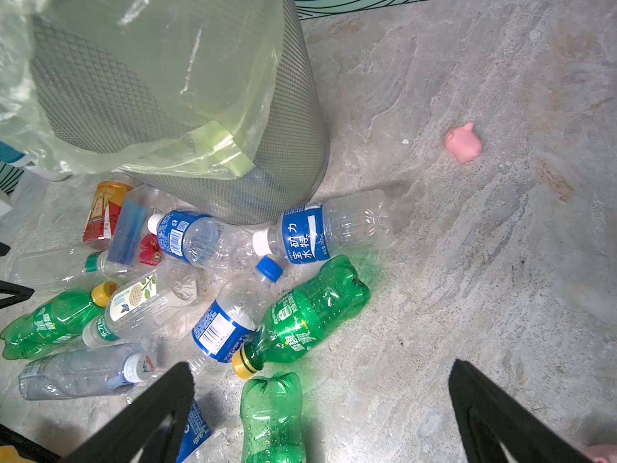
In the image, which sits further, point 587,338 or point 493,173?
point 493,173

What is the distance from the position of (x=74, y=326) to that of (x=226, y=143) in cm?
35.9

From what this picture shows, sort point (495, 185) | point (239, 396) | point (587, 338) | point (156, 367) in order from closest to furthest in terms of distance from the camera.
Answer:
1. point (587, 338)
2. point (495, 185)
3. point (239, 396)
4. point (156, 367)

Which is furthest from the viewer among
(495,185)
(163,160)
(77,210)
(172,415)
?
(77,210)

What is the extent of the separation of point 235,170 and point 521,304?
299 millimetres

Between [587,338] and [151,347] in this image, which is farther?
[151,347]

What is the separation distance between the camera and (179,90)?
150 millimetres

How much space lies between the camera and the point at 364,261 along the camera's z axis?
0.315 m

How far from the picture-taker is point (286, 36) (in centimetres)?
19.5

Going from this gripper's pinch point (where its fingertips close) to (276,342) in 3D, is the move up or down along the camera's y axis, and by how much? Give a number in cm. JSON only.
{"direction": "down", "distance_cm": 5.5}

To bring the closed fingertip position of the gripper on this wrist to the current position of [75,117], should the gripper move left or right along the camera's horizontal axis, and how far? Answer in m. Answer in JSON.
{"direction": "left", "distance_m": 0.112}

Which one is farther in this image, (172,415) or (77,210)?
(77,210)

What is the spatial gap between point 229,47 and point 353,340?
27.5 cm

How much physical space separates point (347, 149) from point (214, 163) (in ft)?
0.715

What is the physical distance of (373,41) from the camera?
0.414 meters

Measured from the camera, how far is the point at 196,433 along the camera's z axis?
28.0cm

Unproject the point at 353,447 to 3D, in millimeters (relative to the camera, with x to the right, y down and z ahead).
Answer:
(46, 204, 264)

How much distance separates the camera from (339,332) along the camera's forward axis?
0.300 m

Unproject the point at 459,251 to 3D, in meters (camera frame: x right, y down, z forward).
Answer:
(0.170, 0.021, 0.286)

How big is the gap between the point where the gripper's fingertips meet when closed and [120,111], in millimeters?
156

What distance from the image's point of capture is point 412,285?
11.43 inches

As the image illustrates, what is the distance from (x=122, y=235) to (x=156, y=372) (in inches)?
7.10

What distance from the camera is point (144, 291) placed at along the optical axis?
0.320 meters

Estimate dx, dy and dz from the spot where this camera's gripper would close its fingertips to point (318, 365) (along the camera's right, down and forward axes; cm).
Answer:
(0.9, 9.3, 20.3)

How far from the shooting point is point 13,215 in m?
0.559

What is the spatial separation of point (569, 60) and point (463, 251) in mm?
273

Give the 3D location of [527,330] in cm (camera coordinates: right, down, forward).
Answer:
(21.4, 9.0, 24.6)
